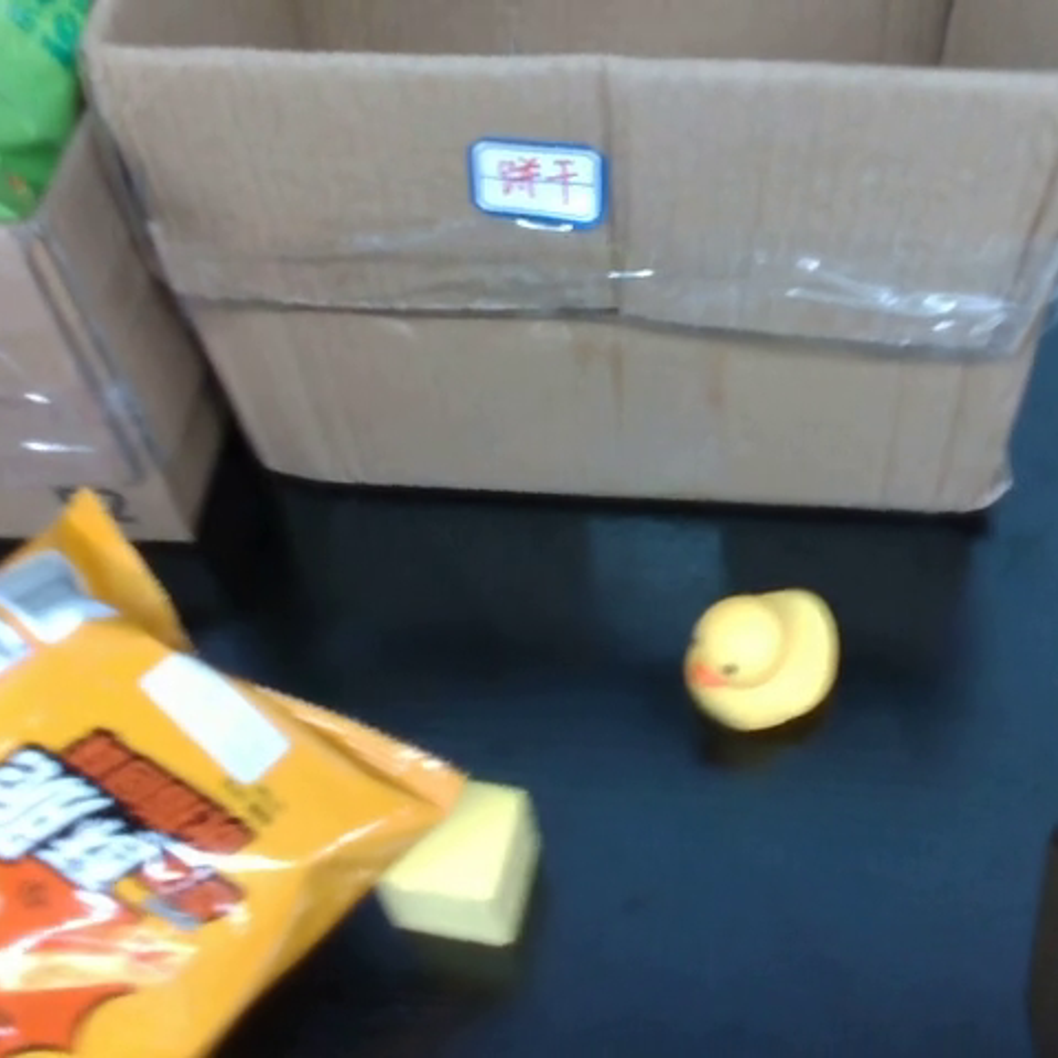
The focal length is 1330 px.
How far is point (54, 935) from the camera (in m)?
0.32
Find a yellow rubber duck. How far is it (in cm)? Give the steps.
Position in the image: (763, 660)
Edge pixels: (684, 669), (837, 654)
Size in the image = sqrt((837 - 684)**2 + (669 - 654)**2) = 154 px
True size ~ 5.1 cm
Depth = focal length * true size / size in the image = 1330 * 5.1 / 154 = 44.0 cm
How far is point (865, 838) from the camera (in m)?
0.42
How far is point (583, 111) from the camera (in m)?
0.36
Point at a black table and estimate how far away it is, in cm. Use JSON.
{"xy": [873, 862], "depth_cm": 41.1}
